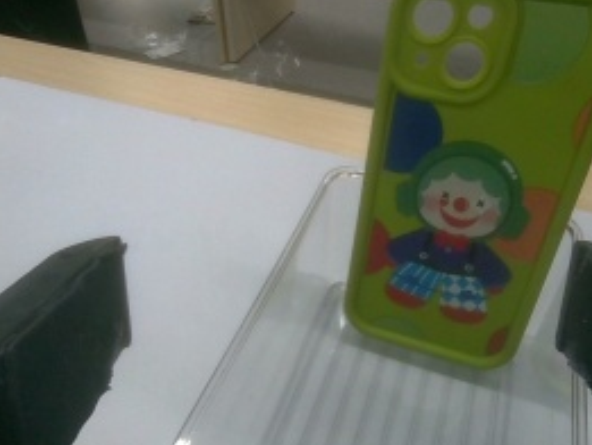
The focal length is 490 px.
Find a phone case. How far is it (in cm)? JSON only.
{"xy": [511, 42], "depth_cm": 15.5}
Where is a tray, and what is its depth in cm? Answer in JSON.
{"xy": [334, 414], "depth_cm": 20.9}
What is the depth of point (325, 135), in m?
0.39
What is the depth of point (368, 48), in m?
1.88
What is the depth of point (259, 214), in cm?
30.2
